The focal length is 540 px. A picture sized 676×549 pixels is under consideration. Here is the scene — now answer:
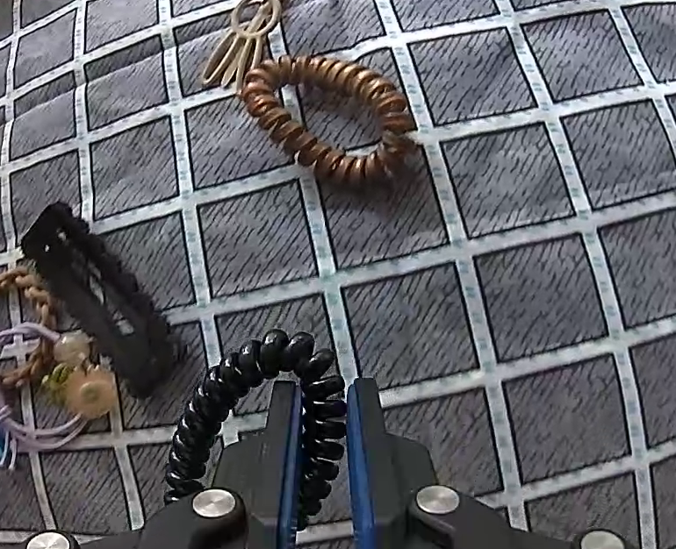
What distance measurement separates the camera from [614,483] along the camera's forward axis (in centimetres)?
14.7

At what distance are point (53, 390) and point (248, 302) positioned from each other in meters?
0.077

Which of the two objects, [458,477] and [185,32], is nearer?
[458,477]

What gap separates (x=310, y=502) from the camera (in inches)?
5.01

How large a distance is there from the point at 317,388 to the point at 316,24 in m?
0.135

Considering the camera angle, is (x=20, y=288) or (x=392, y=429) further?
(x=20, y=288)

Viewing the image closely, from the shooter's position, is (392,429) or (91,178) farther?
(91,178)

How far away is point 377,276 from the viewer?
16.9cm

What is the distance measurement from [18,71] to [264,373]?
19.8 cm

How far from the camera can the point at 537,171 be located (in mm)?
165

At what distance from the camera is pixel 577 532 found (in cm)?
14.7

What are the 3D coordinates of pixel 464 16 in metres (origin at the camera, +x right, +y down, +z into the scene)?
(0.047, -0.094, 0.177)

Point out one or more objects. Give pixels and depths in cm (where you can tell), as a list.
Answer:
- beige clip [251, 29]: 18.9 cm
- black spiral hair tie [247, 384]
- brown spiral tie [330, 121]

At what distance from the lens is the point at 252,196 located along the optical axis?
181 mm

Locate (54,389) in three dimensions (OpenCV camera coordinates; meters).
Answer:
(-0.098, 0.041, 0.167)

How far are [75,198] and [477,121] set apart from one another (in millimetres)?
154

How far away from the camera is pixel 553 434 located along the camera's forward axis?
0.153 m

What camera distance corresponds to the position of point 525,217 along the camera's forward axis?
0.164m
